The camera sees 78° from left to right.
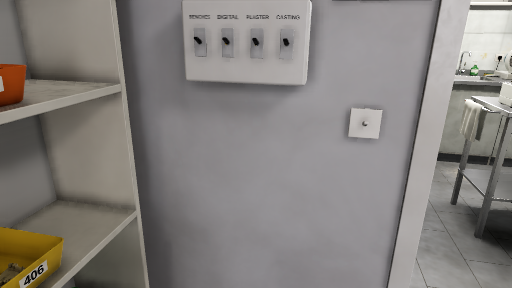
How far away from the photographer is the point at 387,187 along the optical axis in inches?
35.55

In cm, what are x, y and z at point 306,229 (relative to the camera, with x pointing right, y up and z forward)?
(15.8, -26.8, 100.1)

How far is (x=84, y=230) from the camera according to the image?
32.22 inches

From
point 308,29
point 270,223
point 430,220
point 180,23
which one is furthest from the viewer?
point 430,220

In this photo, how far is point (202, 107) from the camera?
0.944 metres

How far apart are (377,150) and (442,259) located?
1.572m

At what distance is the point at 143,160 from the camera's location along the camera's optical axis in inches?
41.24

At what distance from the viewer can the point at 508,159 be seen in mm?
3424

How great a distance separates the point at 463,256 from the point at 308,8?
6.710ft

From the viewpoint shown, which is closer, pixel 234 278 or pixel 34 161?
pixel 34 161

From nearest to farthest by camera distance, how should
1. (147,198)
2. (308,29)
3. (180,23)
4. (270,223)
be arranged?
1. (308,29)
2. (180,23)
3. (270,223)
4. (147,198)

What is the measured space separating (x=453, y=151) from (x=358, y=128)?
3.238 m

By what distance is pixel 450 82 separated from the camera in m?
0.774

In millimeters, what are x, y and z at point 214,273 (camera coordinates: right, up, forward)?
(-148, -461, 1137)

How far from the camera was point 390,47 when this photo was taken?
78.8 centimetres

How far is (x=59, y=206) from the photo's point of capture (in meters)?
0.928

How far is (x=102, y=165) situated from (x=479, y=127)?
2.306 m

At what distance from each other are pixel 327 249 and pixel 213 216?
0.382m

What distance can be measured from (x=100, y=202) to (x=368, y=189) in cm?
77.9

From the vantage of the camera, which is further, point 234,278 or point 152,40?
point 234,278

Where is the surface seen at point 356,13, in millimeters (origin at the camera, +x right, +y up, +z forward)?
(245, 319, 780)

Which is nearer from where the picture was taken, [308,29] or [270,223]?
[308,29]

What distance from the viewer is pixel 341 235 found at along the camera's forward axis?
0.982 metres
